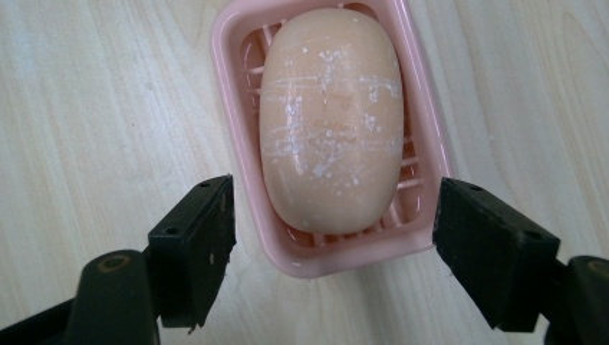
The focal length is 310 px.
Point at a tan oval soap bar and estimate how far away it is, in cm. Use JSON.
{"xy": [331, 92], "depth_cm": 11.4}
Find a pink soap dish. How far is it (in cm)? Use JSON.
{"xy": [309, 255], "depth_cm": 13.2}
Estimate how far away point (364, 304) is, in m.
0.160
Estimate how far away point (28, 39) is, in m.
0.166
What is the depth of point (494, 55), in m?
0.156
